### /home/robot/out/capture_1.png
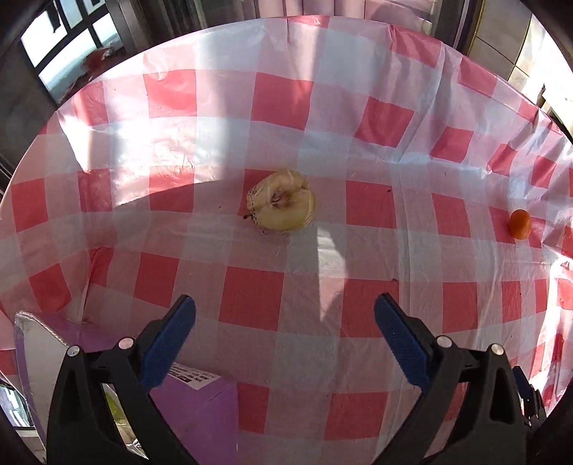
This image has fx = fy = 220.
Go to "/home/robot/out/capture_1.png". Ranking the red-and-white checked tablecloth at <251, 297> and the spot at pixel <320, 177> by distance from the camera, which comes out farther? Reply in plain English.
When the red-and-white checked tablecloth at <251, 297> and the spot at pixel <320, 177> are compared by camera distance, the farther is the spot at pixel <320, 177>.
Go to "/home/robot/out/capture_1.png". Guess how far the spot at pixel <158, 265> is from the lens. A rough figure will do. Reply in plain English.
From the lens, the spot at pixel <158, 265> is about 22cm away.
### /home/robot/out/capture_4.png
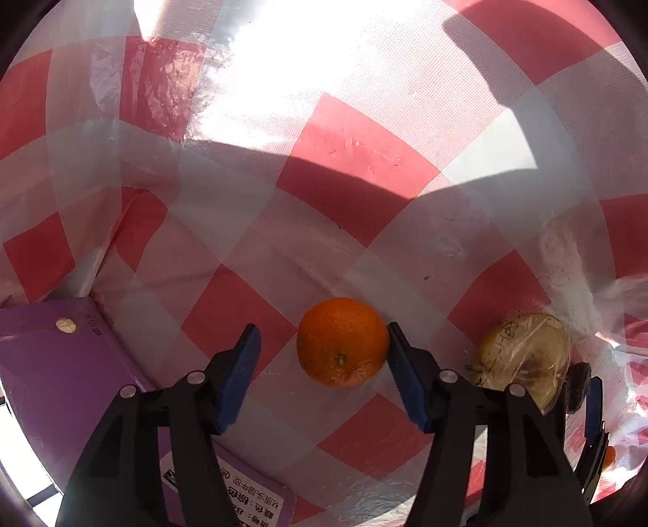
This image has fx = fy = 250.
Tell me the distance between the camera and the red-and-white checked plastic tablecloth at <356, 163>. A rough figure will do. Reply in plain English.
The red-and-white checked plastic tablecloth at <356, 163> lies at roughly 10cm from the camera.
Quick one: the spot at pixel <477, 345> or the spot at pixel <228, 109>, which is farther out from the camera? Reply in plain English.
In terms of distance to the camera, between the spot at pixel <228, 109> and the spot at pixel <477, 345> the larger belongs to the spot at pixel <477, 345>.
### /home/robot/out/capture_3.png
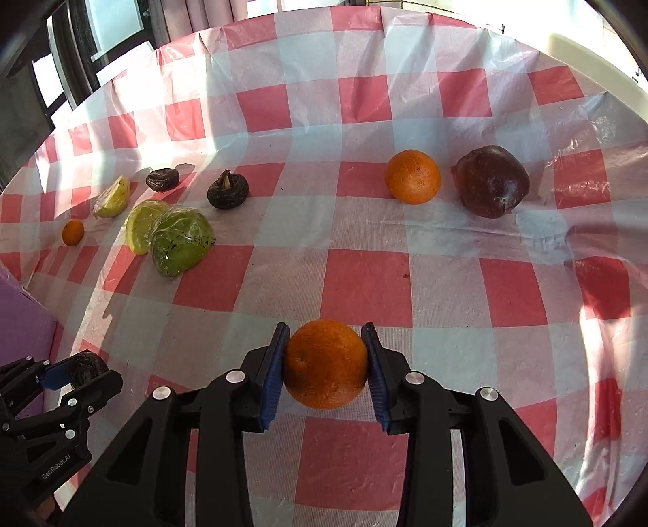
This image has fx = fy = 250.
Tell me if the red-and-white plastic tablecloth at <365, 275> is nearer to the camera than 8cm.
no
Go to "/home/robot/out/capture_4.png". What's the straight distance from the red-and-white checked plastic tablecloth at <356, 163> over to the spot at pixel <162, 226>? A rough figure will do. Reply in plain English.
A string stretched from the red-and-white checked plastic tablecloth at <356, 163> to the spot at pixel <162, 226> would measure 13cm.
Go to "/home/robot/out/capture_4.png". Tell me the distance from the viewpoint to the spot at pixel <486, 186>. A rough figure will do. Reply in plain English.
The photo places the spot at pixel <486, 186> at a depth of 9cm.
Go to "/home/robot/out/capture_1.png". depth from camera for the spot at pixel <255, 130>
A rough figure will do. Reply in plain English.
The distance between the lens and the spot at pixel <255, 130> is 21cm.
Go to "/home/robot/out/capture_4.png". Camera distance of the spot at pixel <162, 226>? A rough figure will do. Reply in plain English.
The camera's distance to the spot at pixel <162, 226> comes out to 14cm.
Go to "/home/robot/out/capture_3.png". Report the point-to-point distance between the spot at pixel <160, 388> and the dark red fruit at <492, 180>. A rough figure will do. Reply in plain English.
The vector from the spot at pixel <160, 388> to the dark red fruit at <492, 180> has a length of 22cm.
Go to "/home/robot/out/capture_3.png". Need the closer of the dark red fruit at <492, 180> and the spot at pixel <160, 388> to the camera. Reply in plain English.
Depth-wise, of the dark red fruit at <492, 180> and the spot at pixel <160, 388>, the nearer is the spot at pixel <160, 388>.
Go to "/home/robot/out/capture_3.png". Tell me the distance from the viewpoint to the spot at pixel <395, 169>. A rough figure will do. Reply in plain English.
Judging by eye, the spot at pixel <395, 169> is 17cm from the camera.
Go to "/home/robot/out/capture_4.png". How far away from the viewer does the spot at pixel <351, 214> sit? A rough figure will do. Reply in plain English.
The camera's distance to the spot at pixel <351, 214> comes out to 12cm.
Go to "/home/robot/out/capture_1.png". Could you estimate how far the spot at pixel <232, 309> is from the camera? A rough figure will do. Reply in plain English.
Relative to the camera, the spot at pixel <232, 309> sits at a depth of 20cm.
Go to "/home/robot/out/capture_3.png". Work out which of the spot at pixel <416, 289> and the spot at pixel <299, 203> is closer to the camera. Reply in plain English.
Of the spot at pixel <416, 289> and the spot at pixel <299, 203>, the lower depth value goes to the spot at pixel <416, 289>.
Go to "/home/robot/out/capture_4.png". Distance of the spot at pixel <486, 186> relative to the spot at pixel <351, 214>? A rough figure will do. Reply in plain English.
The estimated distance from the spot at pixel <486, 186> to the spot at pixel <351, 214> is 7cm.
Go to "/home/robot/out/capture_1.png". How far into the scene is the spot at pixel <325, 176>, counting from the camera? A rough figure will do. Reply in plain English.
The spot at pixel <325, 176> lies at roughly 24cm from the camera.
